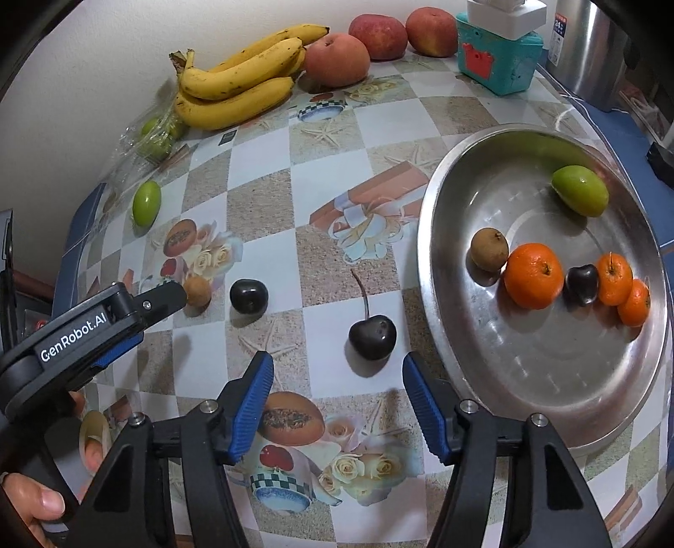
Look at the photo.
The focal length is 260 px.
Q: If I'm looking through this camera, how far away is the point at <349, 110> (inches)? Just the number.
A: 8.2
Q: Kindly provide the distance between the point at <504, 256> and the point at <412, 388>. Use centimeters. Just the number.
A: 9.9
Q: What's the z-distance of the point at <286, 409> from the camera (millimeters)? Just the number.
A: 161
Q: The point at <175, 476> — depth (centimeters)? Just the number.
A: 16.7
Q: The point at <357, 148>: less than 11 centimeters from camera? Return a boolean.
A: false
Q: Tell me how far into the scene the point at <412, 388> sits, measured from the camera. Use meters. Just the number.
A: 0.089
